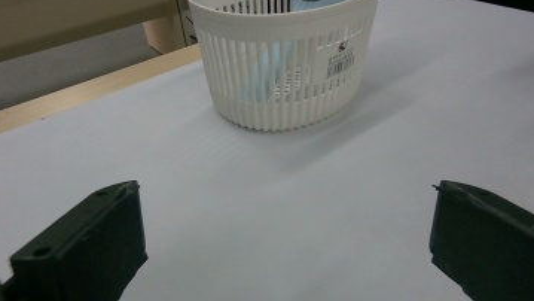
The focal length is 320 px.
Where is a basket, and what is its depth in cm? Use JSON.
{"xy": [284, 66], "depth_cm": 23.6}
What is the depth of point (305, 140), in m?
0.281
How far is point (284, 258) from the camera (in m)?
0.199
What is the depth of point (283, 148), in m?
0.275
